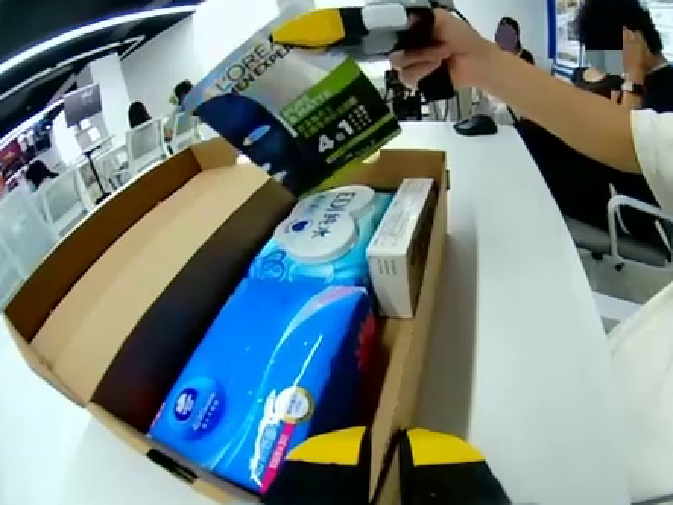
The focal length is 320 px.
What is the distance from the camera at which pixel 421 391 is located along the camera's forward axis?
19.0 centimetres

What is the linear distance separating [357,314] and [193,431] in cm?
11.3

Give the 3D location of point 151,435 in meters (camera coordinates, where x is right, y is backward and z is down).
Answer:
(-0.108, -0.134, 0.096)

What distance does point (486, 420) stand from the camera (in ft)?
0.531

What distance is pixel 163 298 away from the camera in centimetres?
17.8

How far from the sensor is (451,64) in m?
0.246

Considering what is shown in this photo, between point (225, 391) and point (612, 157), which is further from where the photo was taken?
point (612, 157)

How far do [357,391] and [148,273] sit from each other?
0.546ft

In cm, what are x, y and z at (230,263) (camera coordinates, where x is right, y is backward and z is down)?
(-8.2, -23.5, 0.7)

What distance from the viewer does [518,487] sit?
4.77 inches

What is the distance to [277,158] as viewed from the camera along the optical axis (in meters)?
0.243

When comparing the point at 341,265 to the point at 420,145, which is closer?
the point at 341,265

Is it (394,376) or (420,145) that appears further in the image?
(420,145)

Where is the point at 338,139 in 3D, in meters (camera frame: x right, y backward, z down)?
(-0.001, -0.239, -0.088)

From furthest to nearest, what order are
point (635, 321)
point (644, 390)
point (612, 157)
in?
point (612, 157), point (635, 321), point (644, 390)

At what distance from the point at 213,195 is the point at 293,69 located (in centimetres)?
14.3

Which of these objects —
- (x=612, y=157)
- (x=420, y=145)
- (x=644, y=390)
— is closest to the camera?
(x=644, y=390)

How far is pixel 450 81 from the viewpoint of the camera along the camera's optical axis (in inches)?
10.16

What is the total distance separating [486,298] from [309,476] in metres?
0.220

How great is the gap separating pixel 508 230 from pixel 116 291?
0.372 m

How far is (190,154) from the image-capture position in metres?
0.368

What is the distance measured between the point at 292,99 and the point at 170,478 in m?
0.286

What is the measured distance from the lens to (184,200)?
30.5 cm
